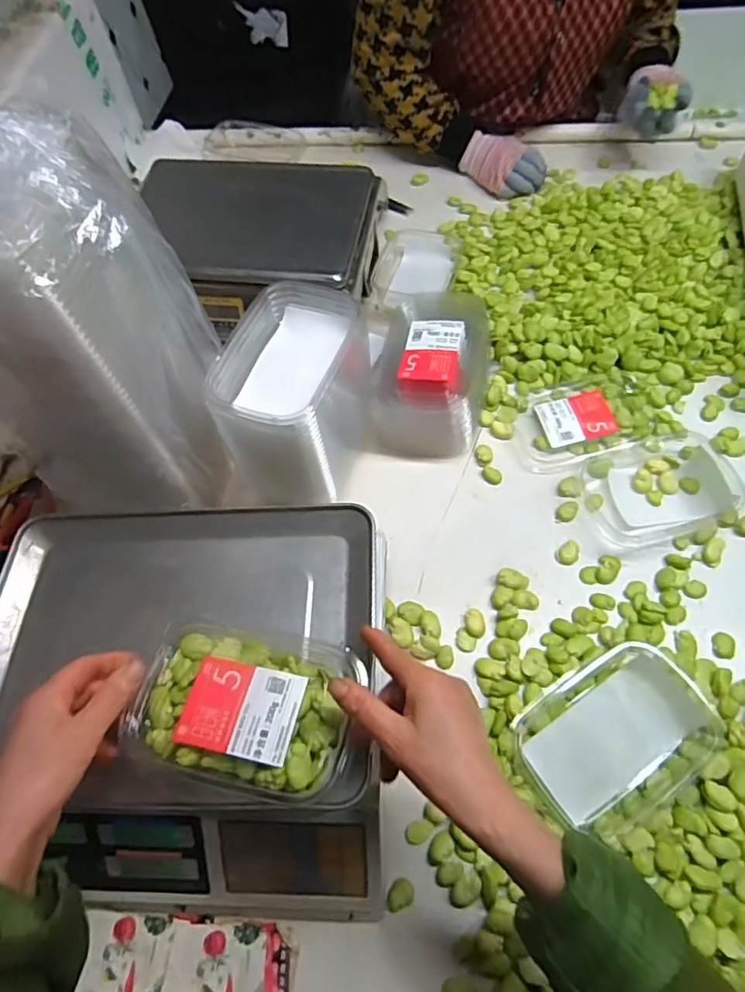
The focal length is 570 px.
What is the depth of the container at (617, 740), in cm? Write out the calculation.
Edge pixels: (541, 799), (693, 681)
Actual span ≈ 16.5 cm
Apparent span = √((693 − 541)² + (799 − 681)²) = 192 px
Distance = focal length × actual span ÷ apparent span = 570 × 16.5 ÷ 192 = 49.0 cm
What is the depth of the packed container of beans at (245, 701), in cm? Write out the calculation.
Edge pixels: (132, 704), (349, 760)
Actual span ≈ 16.3 cm
Apparent span = √((349 − 132)² + (760 − 704)²) = 224 px
Distance = focal length × actual span ÷ apparent span = 570 × 16.3 ÷ 224 = 41.5 cm
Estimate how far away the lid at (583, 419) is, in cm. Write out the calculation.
Edge pixels: (514, 433), (639, 403)
Actual span ≈ 15.1 cm
Apparent span = √((639 − 514)² + (433 − 403)²) = 129 px
Distance = focal length × actual span ÷ apparent span = 570 × 15.1 ÷ 129 = 66.7 cm
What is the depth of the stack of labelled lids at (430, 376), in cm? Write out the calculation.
Edge pixels: (430, 295), (430, 460)
Actual span ≈ 19.4 cm
Apparent span = 460 − 295 = 165 px
Distance = focal length × actual span ÷ apparent span = 570 × 19.4 ÷ 165 = 67.0 cm
